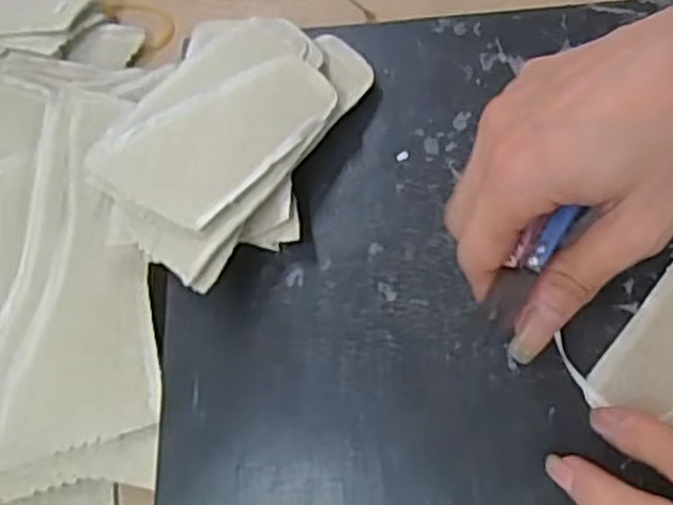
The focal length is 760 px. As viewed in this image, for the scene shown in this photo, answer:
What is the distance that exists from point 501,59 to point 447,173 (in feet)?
0.20

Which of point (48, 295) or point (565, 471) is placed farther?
point (48, 295)

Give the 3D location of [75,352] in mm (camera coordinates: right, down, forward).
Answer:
(-96, 38, 330)

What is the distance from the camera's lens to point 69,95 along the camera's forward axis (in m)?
0.38

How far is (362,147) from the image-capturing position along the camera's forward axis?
1.092ft

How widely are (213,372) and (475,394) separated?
0.10 m

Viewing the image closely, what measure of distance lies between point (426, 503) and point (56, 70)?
0.26m

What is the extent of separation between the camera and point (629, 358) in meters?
0.28

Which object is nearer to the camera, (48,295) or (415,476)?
(415,476)

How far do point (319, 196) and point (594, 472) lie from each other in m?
0.16

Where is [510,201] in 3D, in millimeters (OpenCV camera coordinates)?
(55, -16, 236)

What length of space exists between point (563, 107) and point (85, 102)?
0.23m

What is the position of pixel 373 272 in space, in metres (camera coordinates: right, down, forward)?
(0.017, 0.008, 0.313)

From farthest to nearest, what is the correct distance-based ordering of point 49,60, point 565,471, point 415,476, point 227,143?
point 49,60 > point 227,143 > point 415,476 > point 565,471

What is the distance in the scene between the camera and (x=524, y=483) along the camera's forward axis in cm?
27.4

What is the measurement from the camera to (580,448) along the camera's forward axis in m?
0.27

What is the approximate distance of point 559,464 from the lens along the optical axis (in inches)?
10.21

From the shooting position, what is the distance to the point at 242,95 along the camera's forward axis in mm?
322

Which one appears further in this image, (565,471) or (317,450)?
(317,450)

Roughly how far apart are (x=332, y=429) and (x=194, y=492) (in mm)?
53

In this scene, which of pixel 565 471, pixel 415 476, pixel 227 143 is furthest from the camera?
pixel 227 143

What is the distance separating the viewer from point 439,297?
0.30 metres

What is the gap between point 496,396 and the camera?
286mm
